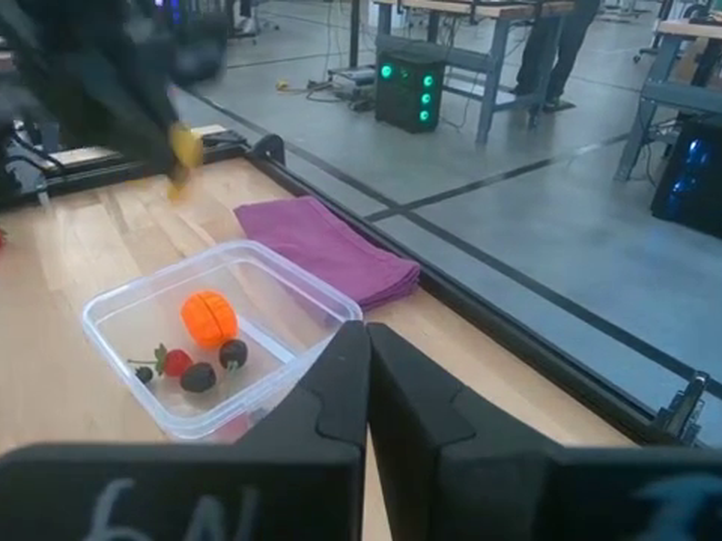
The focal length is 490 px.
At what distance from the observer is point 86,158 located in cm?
75.2

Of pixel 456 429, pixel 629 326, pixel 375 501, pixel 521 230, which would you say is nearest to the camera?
pixel 456 429

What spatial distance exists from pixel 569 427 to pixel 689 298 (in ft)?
6.71

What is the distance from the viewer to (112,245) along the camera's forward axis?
563 millimetres

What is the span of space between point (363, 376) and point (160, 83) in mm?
256

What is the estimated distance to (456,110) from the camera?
371.7 cm

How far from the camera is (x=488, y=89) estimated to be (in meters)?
3.25

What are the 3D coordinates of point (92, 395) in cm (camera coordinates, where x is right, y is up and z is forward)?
(-21.7, -10.1, 37.6)

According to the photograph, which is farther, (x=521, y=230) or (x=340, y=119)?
(x=340, y=119)

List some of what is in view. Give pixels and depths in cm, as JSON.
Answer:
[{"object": "tupperware", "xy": [218, 361], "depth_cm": 40.9}, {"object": "orange ball", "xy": [208, 317], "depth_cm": 40.1}]

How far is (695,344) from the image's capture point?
1.83 m

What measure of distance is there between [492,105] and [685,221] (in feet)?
4.41

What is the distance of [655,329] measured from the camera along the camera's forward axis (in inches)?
74.28

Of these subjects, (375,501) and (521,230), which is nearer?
(375,501)

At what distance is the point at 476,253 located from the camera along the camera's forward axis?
2.25 metres

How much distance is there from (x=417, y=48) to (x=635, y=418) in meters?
3.50

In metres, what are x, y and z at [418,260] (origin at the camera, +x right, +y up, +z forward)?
(0.060, 0.011, 0.529)

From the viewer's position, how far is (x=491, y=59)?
315.6 centimetres
